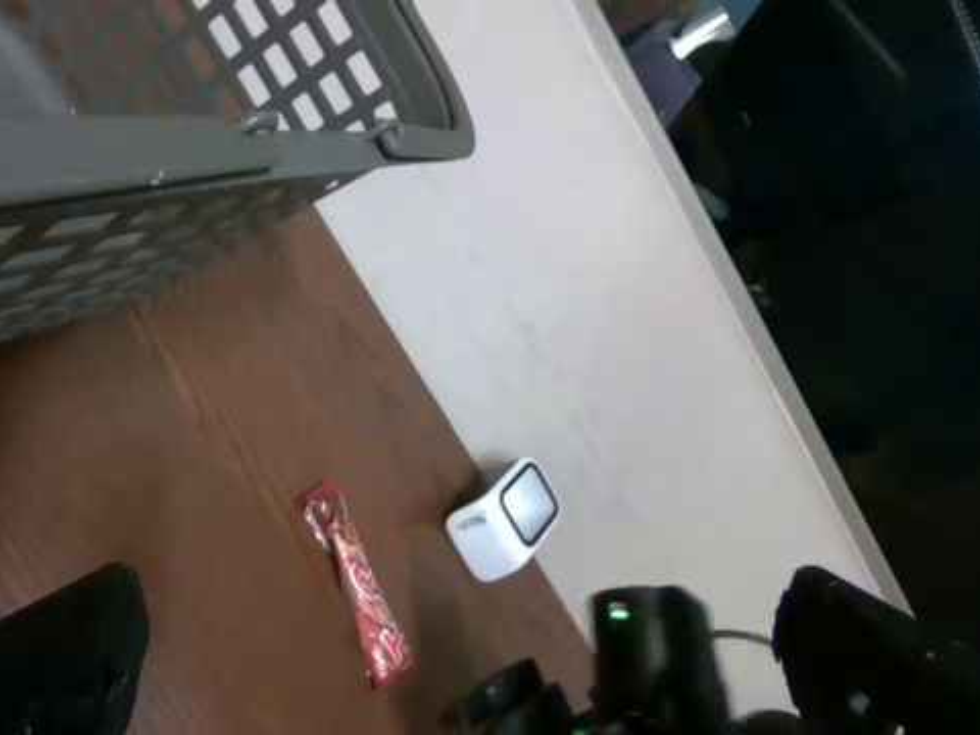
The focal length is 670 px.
Question: distance gripper fingertips→the basket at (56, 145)?
Options: 4.3 in | 2.0 in
Answer: 4.3 in

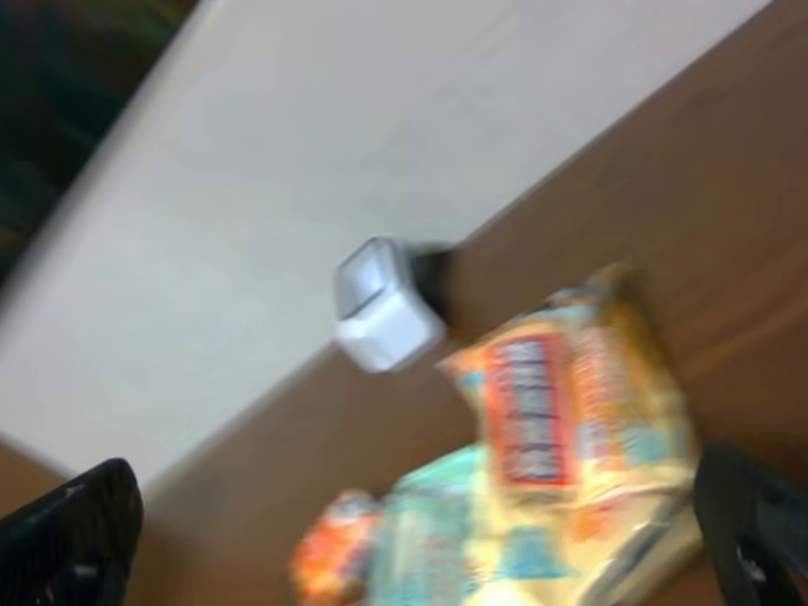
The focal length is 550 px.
Question: distance gripper fingertips→the teal-labelled package?
Options: 14.5 in | 9.0 in
Answer: 9.0 in

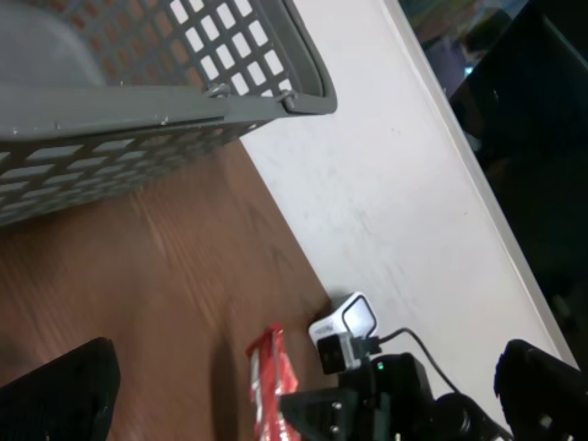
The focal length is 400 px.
Question: distance gripper fingertips→the grey lattice basket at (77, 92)?
Options: 4.1 in | 19.2 in | 8.8 in
Answer: 4.1 in

